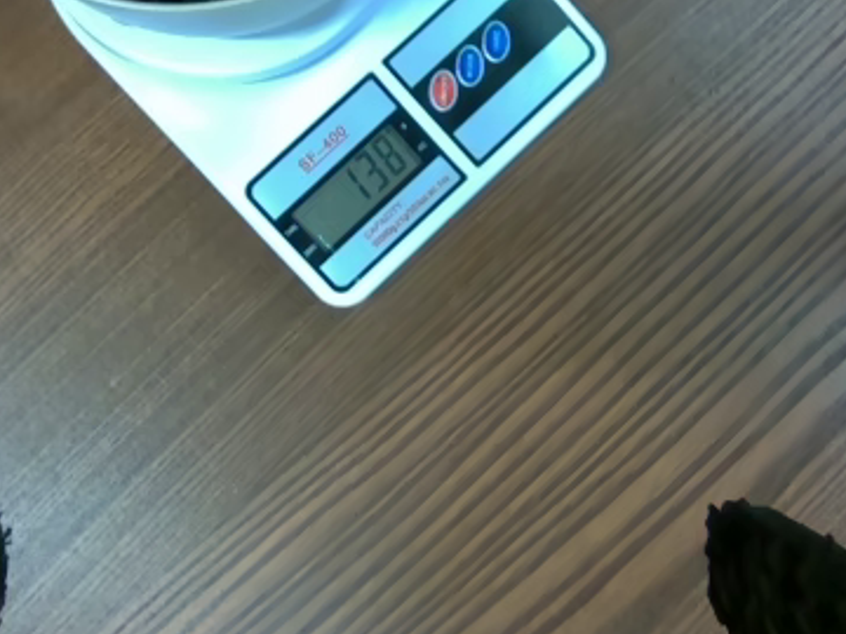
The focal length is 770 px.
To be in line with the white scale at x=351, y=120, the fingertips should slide 1.0 cm to the left.
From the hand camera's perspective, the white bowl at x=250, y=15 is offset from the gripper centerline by 4.0 cm up.
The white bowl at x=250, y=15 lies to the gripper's left.
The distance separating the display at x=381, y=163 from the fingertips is 21.3 cm.
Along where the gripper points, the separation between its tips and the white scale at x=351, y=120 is 21.7 cm.
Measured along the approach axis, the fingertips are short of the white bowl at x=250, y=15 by 16.7 cm.
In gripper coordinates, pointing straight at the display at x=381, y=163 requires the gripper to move down.
